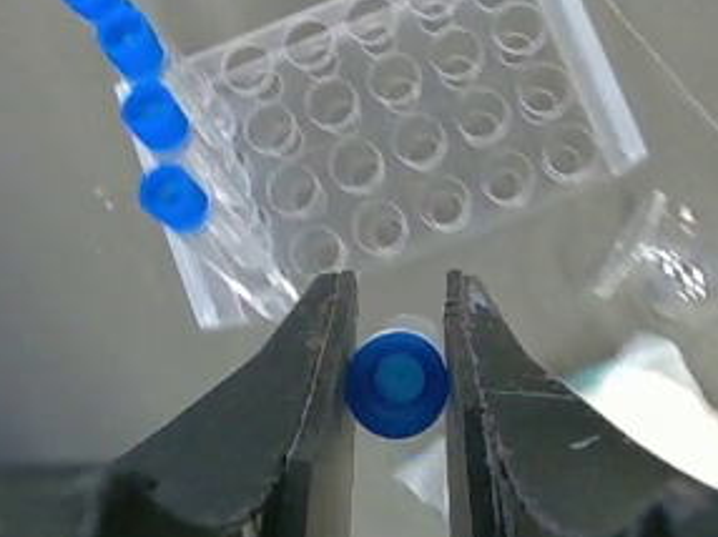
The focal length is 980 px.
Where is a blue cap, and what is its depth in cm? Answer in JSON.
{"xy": [395, 372], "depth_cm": 12.3}
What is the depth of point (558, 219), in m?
0.300
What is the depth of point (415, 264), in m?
0.302
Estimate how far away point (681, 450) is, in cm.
26.4
